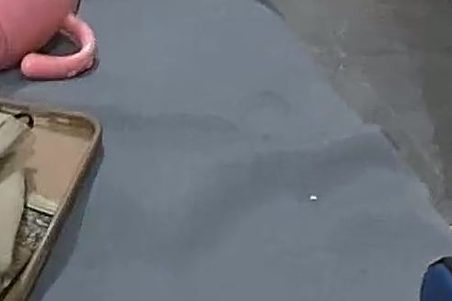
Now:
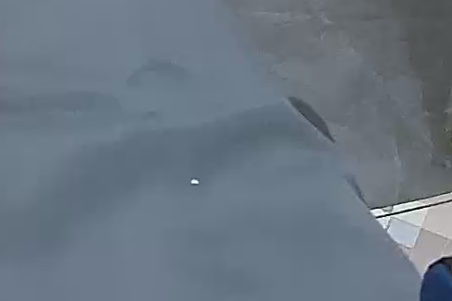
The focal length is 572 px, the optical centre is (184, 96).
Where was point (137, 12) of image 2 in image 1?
[230, 43]
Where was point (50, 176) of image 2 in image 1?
[186, 190]
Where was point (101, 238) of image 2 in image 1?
[243, 244]
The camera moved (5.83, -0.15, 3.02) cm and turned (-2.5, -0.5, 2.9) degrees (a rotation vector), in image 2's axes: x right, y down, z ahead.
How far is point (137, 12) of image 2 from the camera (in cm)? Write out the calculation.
Same point in image 1: (230, 43)
Lens distortion: small
Without the rotation = (230, 43) rotated by (2.5, 0.5, -2.9) degrees = (232, 15)
Parallax in x = 232 − 137 = 95 px
Pixels from centre = 232 − 184 = 48 px
Depth = (focal length × move right − pixels from centre × move ahead) ÷ parallax = (572 × 5.83 − 48 × 3.02) ÷ 95 = (3334.76 − 144.96) ÷ 95 = 3189.8 ÷ 95 = 33.6 cm
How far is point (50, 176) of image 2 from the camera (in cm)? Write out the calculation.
Same point in image 1: (186, 190)
Lens distortion: small
Without the rotation = (186, 190) rotated by (2.5, 0.5, -2.9) degrees = (195, 164)
Parallax in x = 195 − 50 = 145 px
Pixels from centre = 195 − 184 = 11 px
Depth = (focal length × move right − pixels from centre × move ahead) ÷ parallax = (572 × 5.83 − 11 × 3.02) ÷ 145 = (3334.76 − 33.22) ÷ 145 = 3301.54 ÷ 145 = 22.8 cm
